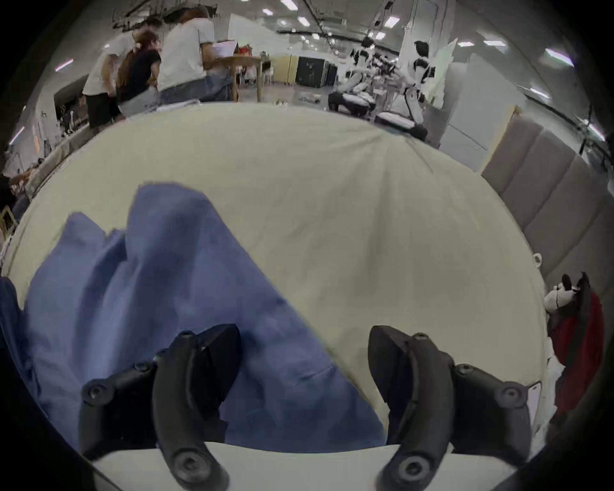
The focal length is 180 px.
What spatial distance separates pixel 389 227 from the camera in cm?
17.5

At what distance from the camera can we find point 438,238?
0.585 feet

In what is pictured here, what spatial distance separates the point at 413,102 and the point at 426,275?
2603 millimetres

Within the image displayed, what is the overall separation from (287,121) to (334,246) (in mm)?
356

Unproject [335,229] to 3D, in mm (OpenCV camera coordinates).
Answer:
(26, -15, 162)

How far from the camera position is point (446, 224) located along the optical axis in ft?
0.656

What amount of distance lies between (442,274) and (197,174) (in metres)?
0.298

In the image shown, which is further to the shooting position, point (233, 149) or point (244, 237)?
point (233, 149)

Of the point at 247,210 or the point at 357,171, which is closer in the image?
the point at 247,210

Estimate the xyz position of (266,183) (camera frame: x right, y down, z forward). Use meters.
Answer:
(-0.044, -0.069, 0.189)

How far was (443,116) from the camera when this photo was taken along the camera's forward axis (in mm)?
1629

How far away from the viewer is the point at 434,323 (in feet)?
0.380

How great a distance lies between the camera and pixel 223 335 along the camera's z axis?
8.4 centimetres

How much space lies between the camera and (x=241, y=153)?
0.229m

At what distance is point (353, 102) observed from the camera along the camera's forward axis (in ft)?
7.414

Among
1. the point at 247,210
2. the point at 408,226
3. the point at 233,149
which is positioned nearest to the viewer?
the point at 247,210

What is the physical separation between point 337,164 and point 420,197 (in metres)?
0.130

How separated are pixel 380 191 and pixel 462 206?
0.194m

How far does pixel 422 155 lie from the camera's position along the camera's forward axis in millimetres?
375

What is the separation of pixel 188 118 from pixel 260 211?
0.494m

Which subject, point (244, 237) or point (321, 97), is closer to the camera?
point (244, 237)

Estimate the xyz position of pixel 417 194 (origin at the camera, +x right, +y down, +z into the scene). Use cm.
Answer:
(16.4, -7.6, 23.2)

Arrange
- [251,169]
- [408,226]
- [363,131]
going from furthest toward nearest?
[363,131], [251,169], [408,226]
